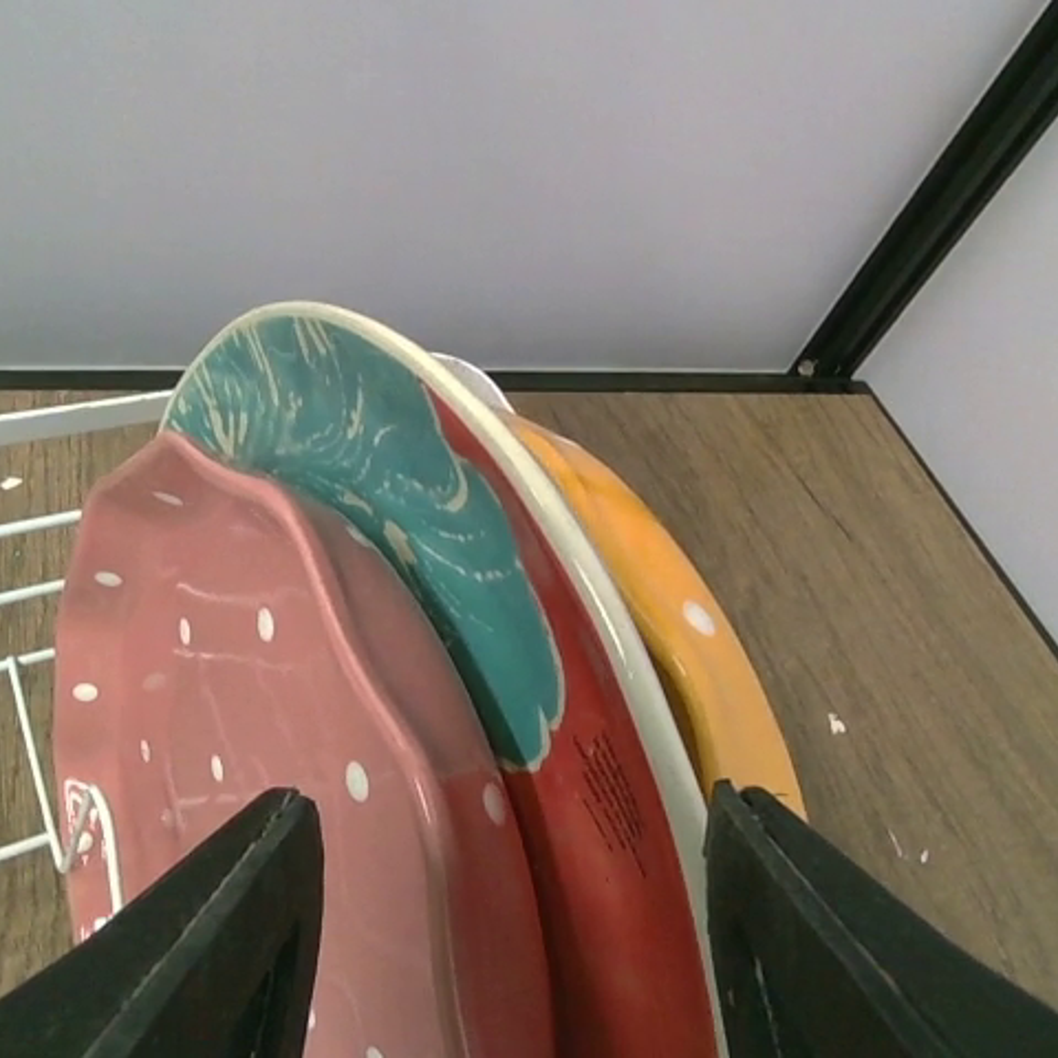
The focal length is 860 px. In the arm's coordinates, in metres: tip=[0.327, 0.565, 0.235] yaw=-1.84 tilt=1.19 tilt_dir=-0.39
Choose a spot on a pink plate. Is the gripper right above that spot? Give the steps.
Pink plate: pixel (190, 583)
Where the gripper would land: (460, 902)
Error right in the picture: about -0.052 m
Error up in the picture: about 0.082 m
Picture right, in the arm's axes = (cos(yaw), sin(yaw)) = (cos(-1.84), sin(-1.84)) = (-0.266, -0.964)
Picture up, in the arm's axes = (-sin(yaw), cos(yaw)) = (0.964, -0.266)
Move = error right * picture right + error up * picture up = -0.052 * (-0.266, -0.964) + 0.082 * (0.964, -0.266) = (0.093, 0.028) m
Target = tip + move = (0.327, 0.565) + (0.093, 0.028) = (0.420, 0.593) m
Distance to move = sqrt(0.093^2 + 0.028^2) = 0.097 m
Lined up (within 0.02 m)? 0.097 >= 0.02, so no
